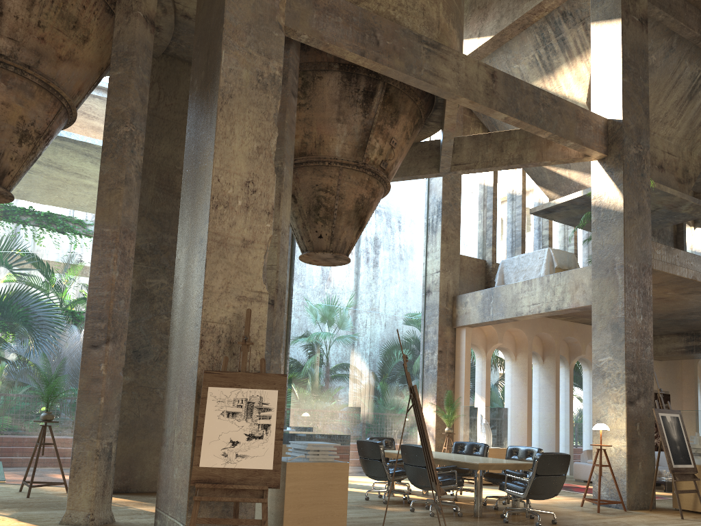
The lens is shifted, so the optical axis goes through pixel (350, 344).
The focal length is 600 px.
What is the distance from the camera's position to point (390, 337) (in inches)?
2239

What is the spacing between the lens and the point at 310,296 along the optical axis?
54.1 metres

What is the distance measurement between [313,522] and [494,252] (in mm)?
9840

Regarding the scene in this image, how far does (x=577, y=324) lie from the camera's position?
15285 mm

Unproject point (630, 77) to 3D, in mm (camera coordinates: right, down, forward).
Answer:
(4648, -4430, 9999)

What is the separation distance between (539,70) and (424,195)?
47751 mm

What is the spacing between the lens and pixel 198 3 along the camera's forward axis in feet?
21.8

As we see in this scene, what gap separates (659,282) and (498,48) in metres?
6.29

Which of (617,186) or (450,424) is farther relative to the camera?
(450,424)

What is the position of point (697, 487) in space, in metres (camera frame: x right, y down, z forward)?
(5.09, 2.10, 8.83)

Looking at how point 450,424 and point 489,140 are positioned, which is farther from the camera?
point 450,424

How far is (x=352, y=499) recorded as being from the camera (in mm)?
8889

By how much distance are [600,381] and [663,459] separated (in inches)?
254

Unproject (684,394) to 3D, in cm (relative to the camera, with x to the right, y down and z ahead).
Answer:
(999, 149, 1802)

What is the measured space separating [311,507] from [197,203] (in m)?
3.24

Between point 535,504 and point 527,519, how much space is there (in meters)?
1.65

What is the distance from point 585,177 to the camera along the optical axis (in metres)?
13.3

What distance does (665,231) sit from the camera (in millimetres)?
18389

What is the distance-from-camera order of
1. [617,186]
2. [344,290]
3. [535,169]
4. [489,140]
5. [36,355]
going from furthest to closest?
[344,290] → [36,355] → [535,169] → [489,140] → [617,186]

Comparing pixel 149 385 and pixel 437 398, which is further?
pixel 437 398

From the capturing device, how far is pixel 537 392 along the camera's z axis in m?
52.0

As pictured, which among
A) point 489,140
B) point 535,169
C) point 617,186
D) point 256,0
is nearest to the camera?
point 256,0

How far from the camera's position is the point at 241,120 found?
5.68 metres
